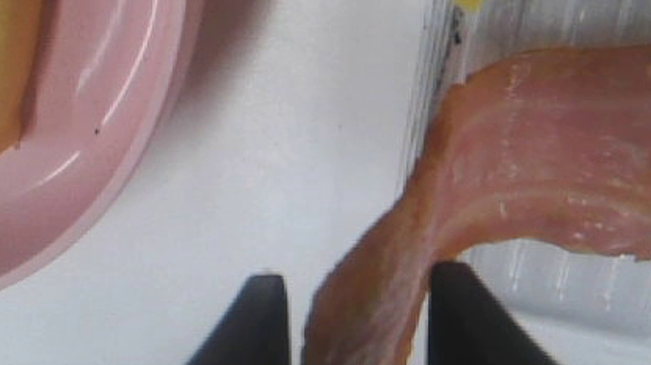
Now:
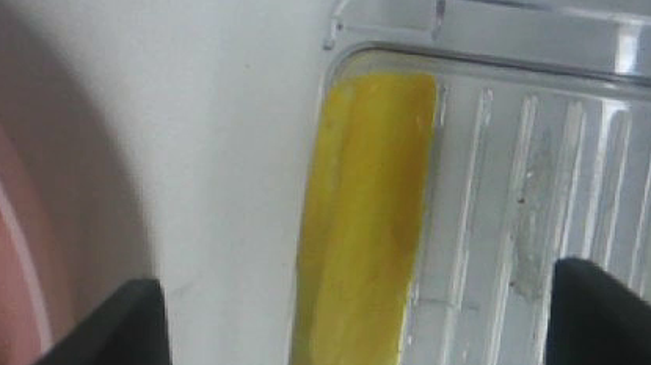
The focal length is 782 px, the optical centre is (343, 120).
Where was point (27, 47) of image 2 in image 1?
out of view
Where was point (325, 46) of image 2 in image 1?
out of view
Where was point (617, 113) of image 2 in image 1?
out of view
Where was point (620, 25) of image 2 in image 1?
out of view
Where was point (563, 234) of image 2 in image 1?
out of view
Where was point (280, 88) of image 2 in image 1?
out of view
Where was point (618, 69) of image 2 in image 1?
out of view
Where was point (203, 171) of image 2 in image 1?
out of view
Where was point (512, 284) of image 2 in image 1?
out of view
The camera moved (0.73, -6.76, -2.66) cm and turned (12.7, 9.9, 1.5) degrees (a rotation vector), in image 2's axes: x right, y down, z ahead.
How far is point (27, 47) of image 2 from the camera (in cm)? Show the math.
In image 1: out of view, so can't triangulate
Depth ≈ 19.4 cm
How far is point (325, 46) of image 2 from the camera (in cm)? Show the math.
In image 1: out of view, so can't triangulate
Depth ≈ 19.1 cm
